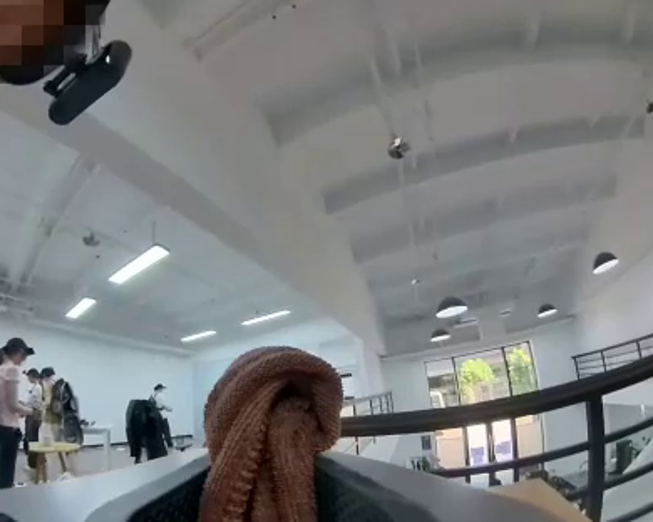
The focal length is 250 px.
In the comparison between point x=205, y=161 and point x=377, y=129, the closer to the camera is point x=205, y=161.
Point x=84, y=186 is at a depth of 2.6 m.
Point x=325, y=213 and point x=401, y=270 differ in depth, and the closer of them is point x=325, y=213.
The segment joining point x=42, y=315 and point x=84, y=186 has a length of 4.5 m.
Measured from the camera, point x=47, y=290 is 3.9 m away.
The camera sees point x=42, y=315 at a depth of 3.7 m.
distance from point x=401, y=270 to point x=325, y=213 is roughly 2.7 m
